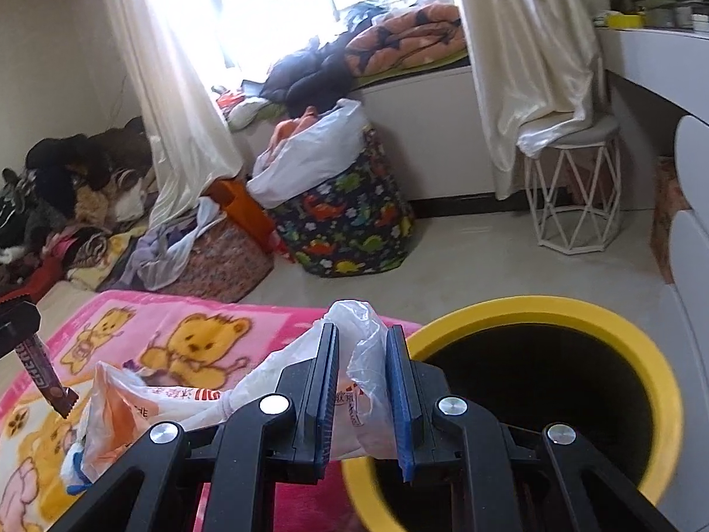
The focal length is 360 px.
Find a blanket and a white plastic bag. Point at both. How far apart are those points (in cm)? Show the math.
Blanket: at (421, 36), depth: about 120.0 cm
White plastic bag: at (314, 154), depth: about 114.6 cm
Gap across the image: about 63.9 cm
Depth gap = 120.0 - 114.6 = 5.4 cm
Distance = sqrt(gap across the image^2 + depth gap^2) = sqrt(63.9^2 + 5.4^2) = 64.1 cm
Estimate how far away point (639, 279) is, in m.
0.885
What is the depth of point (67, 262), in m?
1.324
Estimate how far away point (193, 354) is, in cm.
44.4
